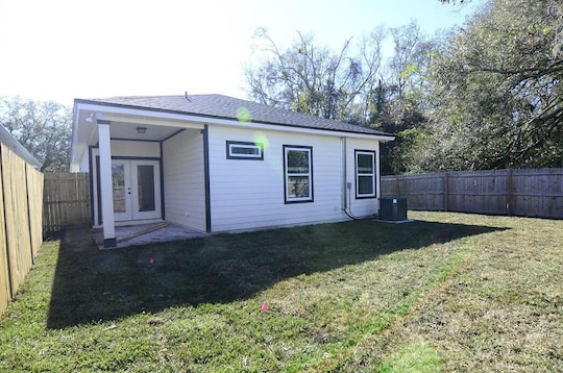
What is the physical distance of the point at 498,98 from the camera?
11006 millimetres

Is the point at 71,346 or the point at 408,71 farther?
the point at 408,71

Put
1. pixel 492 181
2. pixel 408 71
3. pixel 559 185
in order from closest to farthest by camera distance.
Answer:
pixel 559 185 < pixel 492 181 < pixel 408 71

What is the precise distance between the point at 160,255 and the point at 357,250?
134 inches

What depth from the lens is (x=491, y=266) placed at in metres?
4.50

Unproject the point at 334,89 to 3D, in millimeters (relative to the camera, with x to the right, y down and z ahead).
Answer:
(4155, -7627, 25669)

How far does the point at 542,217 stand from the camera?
971 cm

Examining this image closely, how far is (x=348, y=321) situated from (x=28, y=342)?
8.62 ft

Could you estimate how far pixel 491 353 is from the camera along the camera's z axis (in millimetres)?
2314

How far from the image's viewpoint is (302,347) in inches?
99.5

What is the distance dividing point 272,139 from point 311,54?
65.2 feet

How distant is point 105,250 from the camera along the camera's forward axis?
6207mm

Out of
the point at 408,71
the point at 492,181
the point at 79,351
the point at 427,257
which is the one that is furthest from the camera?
the point at 408,71

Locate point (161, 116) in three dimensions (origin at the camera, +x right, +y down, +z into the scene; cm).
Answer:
(-241, -142, 679)

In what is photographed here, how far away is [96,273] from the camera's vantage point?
4.76m

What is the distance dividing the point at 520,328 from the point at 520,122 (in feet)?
38.6

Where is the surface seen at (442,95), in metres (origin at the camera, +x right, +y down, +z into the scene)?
(6.11, -3.45, 12.22)

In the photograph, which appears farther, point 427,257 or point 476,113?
point 476,113

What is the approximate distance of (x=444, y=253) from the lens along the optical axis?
5.33 m

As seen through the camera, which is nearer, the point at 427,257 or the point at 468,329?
the point at 468,329

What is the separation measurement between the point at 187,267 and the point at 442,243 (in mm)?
4652

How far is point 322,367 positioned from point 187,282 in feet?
8.15

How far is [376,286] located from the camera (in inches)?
152
